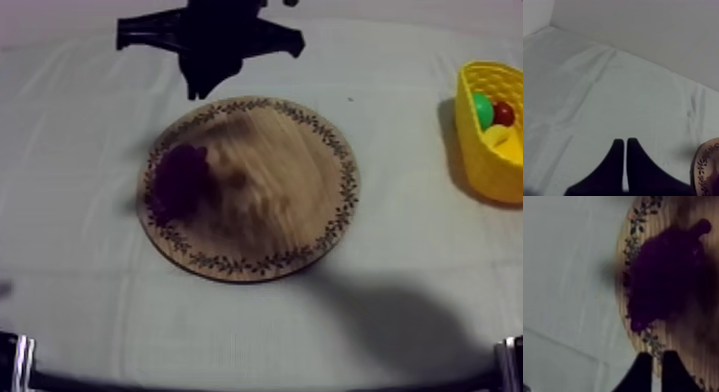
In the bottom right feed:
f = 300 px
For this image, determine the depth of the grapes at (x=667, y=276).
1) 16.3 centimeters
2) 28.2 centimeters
2
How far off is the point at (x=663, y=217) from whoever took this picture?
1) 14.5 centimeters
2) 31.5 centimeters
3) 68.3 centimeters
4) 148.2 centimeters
2
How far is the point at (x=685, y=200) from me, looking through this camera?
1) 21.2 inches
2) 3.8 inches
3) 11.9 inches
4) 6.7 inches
3
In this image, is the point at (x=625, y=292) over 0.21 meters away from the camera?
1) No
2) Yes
2
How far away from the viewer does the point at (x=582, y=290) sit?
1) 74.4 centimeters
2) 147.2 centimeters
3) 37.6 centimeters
3
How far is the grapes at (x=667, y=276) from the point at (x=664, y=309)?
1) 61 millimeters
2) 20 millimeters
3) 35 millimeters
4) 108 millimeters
3
